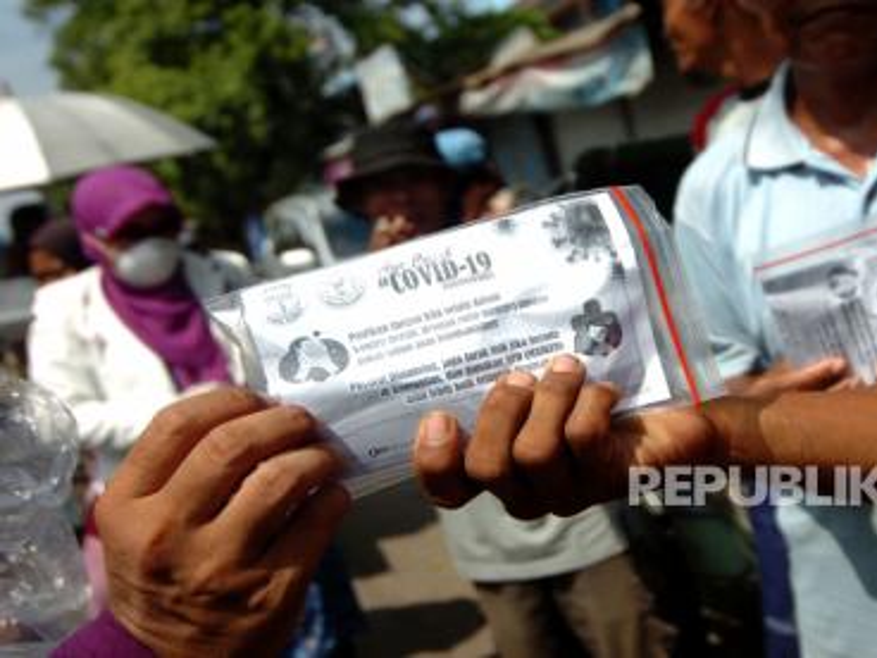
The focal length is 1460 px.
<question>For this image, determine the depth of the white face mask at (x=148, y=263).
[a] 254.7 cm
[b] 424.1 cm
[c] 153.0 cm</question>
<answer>a</answer>
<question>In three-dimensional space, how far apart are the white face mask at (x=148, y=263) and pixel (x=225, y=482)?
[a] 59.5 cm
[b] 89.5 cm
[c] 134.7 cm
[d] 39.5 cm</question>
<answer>c</answer>
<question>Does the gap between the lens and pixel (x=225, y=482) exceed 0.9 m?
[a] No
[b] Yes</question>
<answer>b</answer>
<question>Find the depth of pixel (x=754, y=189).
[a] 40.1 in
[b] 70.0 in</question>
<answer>b</answer>
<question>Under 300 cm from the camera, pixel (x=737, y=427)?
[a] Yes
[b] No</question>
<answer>a</answer>
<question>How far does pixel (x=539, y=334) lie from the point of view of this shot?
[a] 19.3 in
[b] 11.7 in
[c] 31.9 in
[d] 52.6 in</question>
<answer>d</answer>
